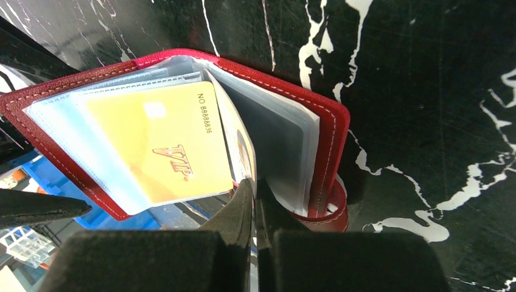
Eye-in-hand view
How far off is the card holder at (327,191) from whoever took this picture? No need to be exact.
113 mm
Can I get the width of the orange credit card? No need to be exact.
53 mm
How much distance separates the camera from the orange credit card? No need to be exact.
126 mm
